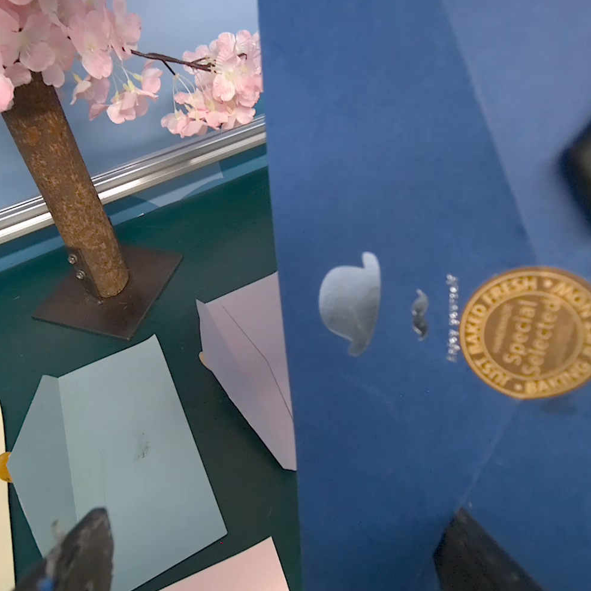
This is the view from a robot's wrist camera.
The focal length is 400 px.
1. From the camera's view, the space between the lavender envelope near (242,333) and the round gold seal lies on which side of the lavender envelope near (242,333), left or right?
Right
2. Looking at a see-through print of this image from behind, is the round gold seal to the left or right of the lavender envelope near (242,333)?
Left
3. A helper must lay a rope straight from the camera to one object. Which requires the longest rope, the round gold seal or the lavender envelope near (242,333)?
The lavender envelope
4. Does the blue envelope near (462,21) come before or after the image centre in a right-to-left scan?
Before
